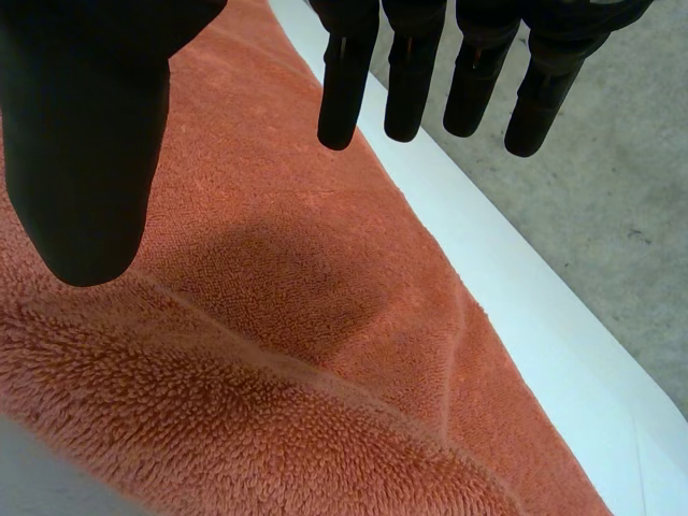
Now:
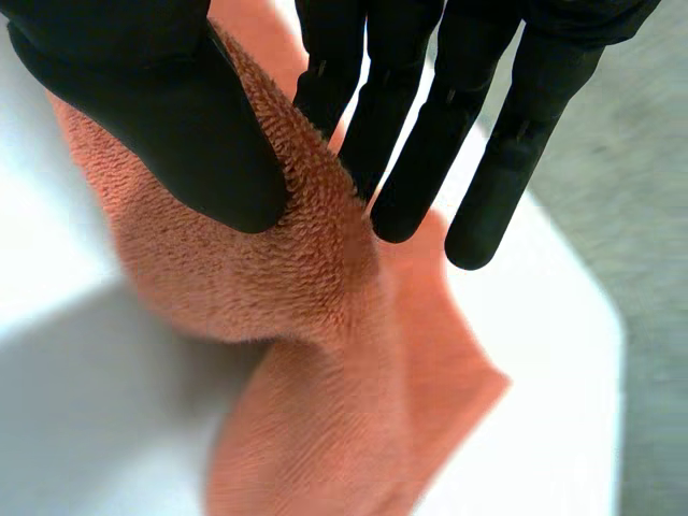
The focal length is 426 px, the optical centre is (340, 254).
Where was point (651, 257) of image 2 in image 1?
out of view
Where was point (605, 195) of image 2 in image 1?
[646, 279]
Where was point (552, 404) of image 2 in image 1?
out of view
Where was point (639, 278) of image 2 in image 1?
out of view
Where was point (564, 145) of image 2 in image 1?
[595, 229]
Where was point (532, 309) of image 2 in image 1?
[605, 420]
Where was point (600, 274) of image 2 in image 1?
[651, 365]
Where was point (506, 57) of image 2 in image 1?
hidden
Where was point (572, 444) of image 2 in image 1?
out of view
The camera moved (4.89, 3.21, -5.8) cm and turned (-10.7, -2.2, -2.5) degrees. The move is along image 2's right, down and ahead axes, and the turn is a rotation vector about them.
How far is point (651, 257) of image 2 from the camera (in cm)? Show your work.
Match in image 1: out of view, so can't triangulate
Depth ≈ 57.9 cm
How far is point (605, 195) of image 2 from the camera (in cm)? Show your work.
Match in image 1: (646, 279)
Lens distortion: small
Corrected for the turn = (646, 279) rotated by (10.7, 2.2, 2.5) degrees = (673, 213)
Disparity in x = 673 - 605 = 68 px
Pixels from centre = 673 - 340 = 333 px
Depth = (focal length · move right - pixels from centre · move ahead) / disparity = (426 · 4.89 - 333 · (-5.8)) / 68 = (2083.14 - (-1931.4)) / 68 = 4014.54 / 68 = 59.0 cm
